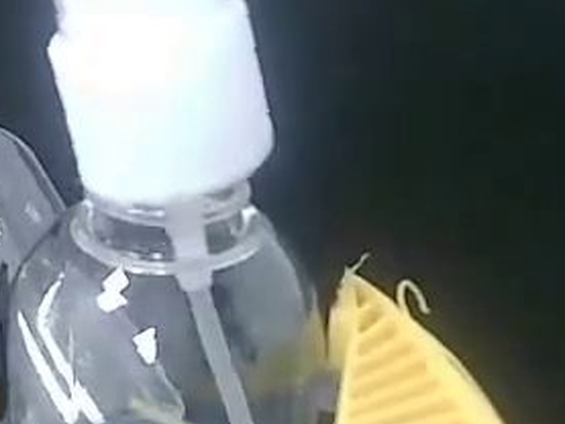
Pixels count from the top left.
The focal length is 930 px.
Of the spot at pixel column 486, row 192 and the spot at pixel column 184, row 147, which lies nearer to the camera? spot at pixel column 184, row 147
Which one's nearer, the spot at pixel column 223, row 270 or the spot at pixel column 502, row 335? spot at pixel column 223, row 270
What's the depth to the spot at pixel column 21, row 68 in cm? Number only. 31.3
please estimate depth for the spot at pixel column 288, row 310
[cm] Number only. 11.8
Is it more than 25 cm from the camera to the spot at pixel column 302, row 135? yes
